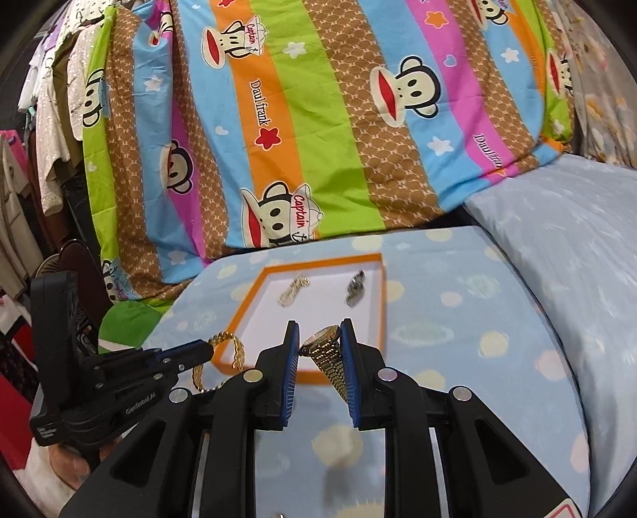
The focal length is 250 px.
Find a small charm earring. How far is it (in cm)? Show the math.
Pixel: (288, 295)
Edges: (280, 305), (306, 277)
Apparent size = √((306 - 280)² + (305 - 277)²) = 38 px
True size ≈ 6.4 cm
Depth = focal length × true size / apparent size = 250 × 6.4 / 38 = 42.1 cm
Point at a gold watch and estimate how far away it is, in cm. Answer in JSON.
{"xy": [321, 346], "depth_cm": 12.0}
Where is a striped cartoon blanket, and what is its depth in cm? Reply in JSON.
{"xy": [257, 123], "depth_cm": 56.6}
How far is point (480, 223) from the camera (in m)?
0.389
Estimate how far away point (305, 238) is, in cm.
58.3
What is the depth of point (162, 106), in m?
0.509
